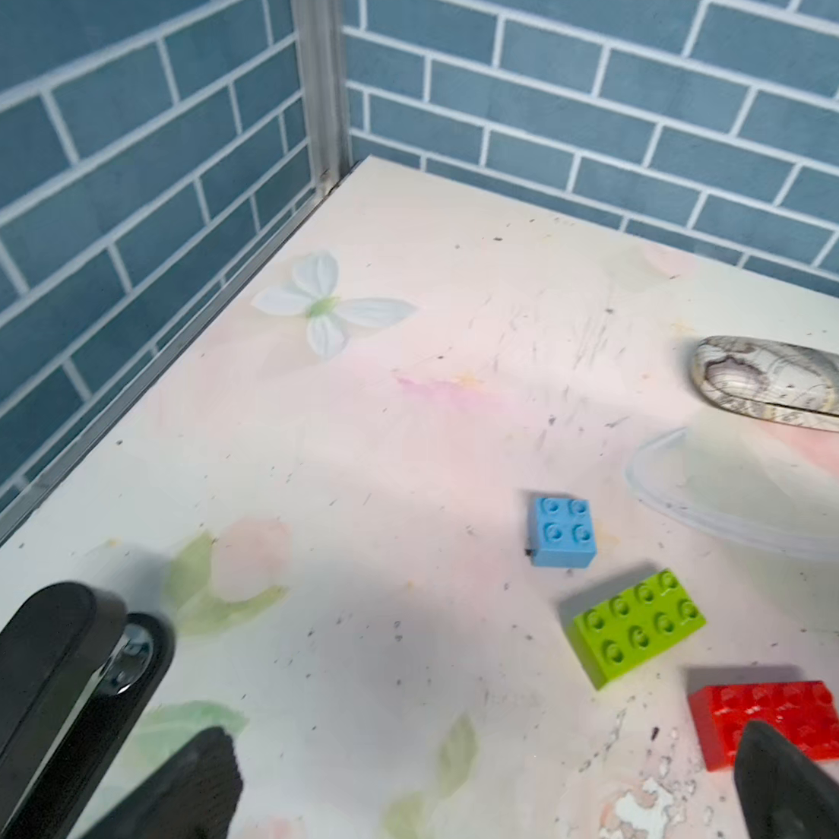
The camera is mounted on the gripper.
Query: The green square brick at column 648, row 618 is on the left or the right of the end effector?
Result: right
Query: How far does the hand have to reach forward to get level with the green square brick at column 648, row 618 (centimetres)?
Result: 13.0 cm
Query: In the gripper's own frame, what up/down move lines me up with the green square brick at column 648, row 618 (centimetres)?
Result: 10.4 cm down
